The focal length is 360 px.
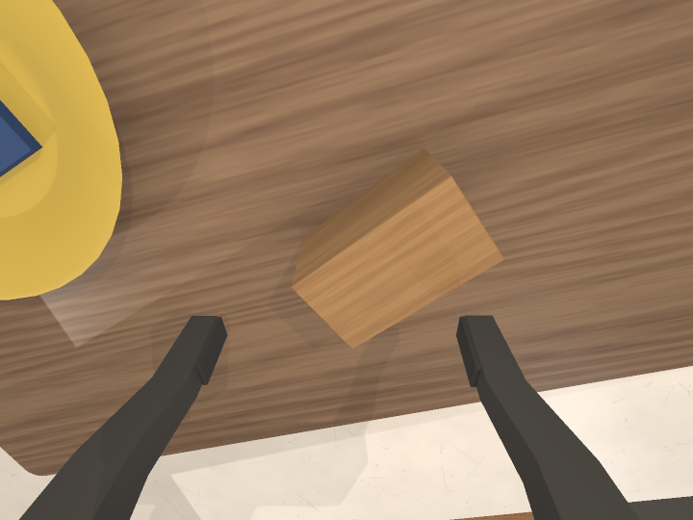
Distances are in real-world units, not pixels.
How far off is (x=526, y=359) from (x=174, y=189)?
215 mm

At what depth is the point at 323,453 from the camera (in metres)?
0.26

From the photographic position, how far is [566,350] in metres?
0.21

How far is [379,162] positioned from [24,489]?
0.37 metres

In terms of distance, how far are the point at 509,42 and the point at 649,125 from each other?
0.237 ft

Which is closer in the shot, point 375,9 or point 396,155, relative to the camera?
point 375,9

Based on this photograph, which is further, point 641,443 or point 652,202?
point 641,443

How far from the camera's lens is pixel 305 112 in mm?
151

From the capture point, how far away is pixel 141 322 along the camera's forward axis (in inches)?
7.98

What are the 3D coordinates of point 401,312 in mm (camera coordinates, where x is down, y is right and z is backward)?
(20, 22, -140)

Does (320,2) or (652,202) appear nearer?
(320,2)

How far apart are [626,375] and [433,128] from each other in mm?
196

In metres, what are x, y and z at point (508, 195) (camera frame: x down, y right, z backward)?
(-0.030, 0.076, -0.168)

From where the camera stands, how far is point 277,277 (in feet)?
0.62

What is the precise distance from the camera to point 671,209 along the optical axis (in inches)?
6.70

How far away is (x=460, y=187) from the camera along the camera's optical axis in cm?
16.6

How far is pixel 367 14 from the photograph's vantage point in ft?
0.44
